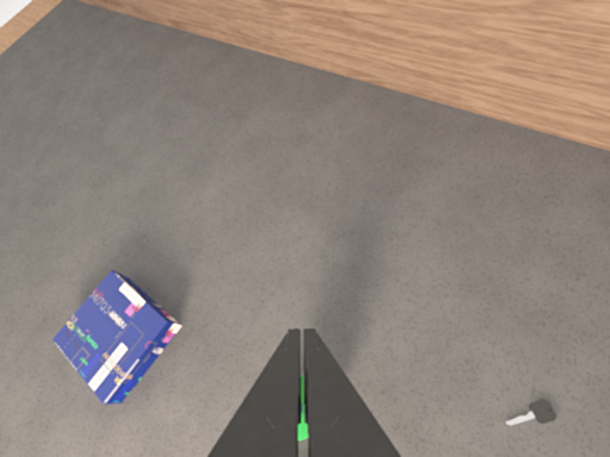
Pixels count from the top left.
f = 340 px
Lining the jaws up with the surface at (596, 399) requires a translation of 12.0 inches right and 6.9 inches down.
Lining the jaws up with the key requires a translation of 9.7 inches right and 7.6 inches down.
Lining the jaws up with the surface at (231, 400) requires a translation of 3.5 inches left and 9.5 inches down.
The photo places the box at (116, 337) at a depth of 18.8 inches.
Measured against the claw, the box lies left.
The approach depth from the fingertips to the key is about 6.9 inches.
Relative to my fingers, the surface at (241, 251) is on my left.
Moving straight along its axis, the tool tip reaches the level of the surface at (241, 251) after 15.3 inches.
